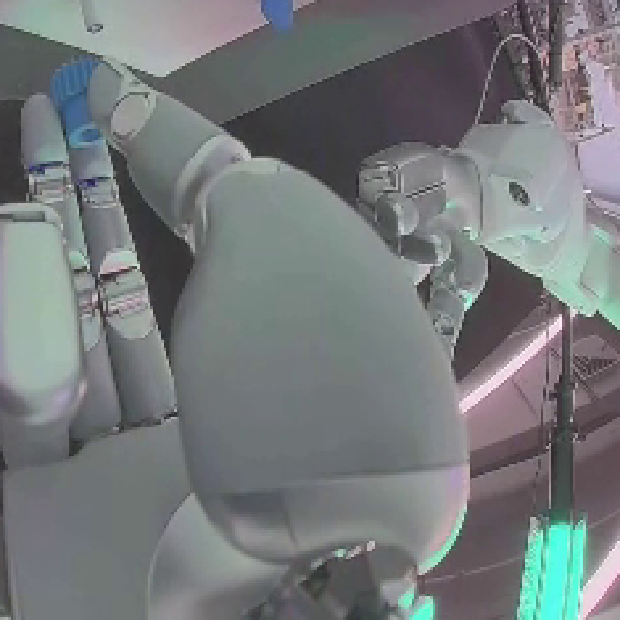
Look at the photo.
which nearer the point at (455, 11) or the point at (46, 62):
The point at (46, 62).
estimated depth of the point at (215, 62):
29 centimeters.
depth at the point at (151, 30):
17 centimeters.
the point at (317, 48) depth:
39 centimeters.
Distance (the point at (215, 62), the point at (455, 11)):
36 centimeters.
